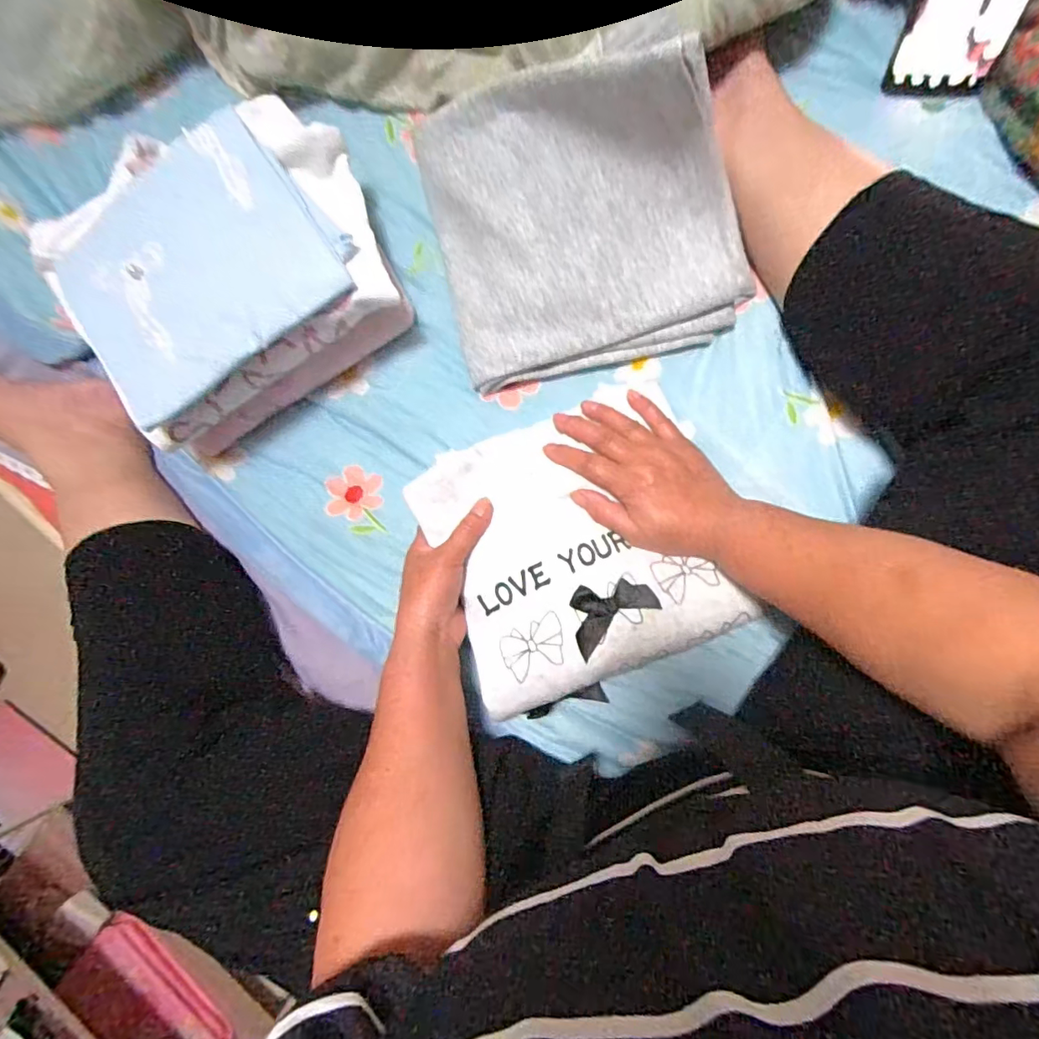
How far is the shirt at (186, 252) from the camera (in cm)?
41.3
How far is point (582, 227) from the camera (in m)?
0.357
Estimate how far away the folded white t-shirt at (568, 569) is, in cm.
44.0
